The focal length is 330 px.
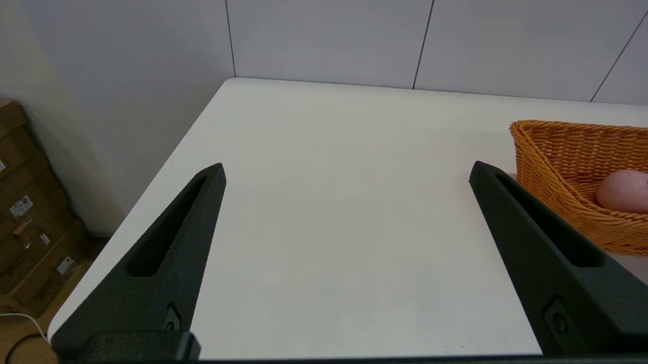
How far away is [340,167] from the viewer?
1.581ft

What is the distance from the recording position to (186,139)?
503 millimetres

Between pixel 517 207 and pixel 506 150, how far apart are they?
0.53m

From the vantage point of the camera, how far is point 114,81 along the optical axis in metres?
0.72

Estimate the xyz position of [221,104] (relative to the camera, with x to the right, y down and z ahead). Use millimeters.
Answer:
(-196, -150, 594)

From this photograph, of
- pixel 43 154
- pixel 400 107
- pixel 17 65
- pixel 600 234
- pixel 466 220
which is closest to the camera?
pixel 600 234

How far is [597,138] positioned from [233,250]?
50.8 cm

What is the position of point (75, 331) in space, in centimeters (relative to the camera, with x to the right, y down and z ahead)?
(-4.7, 2.7, 6.0)

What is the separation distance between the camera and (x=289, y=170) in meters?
0.47

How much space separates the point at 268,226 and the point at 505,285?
27.0 cm

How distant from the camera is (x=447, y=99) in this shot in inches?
27.28

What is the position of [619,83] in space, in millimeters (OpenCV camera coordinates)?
(626, -222, 697)

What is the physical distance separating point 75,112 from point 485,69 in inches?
37.72

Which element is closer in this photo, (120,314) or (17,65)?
(120,314)

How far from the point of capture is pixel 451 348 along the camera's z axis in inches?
11.55

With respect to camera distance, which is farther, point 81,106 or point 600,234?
point 81,106

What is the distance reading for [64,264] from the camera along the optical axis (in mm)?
1069

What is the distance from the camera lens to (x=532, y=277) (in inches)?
3.46

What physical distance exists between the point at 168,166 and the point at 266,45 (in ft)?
1.12

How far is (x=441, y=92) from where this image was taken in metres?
0.71

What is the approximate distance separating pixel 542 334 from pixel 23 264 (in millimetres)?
1268

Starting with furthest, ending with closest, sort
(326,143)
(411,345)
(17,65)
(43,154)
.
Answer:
(43,154) → (17,65) → (326,143) → (411,345)

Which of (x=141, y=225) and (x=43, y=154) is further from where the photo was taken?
(x=43, y=154)
